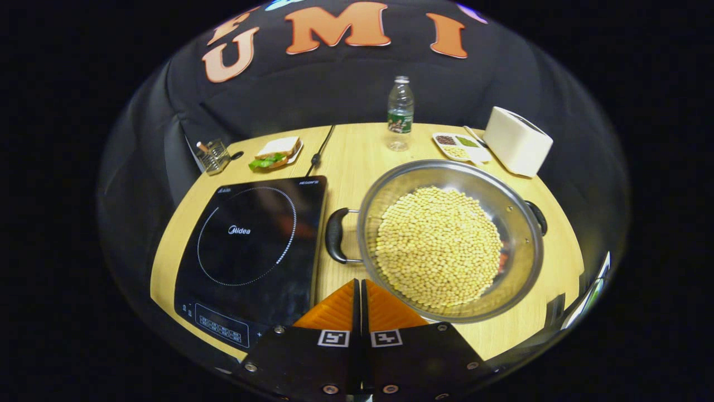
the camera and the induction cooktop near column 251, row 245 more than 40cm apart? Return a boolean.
False
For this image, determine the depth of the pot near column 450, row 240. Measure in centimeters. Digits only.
24
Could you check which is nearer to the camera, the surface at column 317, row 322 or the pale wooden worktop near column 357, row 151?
surface at column 317, row 322
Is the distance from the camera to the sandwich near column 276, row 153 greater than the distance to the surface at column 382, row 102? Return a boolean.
False
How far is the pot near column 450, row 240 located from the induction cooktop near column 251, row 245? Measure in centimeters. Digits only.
29
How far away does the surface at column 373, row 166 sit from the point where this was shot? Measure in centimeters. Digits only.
39
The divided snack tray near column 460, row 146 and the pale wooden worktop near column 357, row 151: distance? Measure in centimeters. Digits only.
29
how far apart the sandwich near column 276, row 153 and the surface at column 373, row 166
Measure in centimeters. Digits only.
23
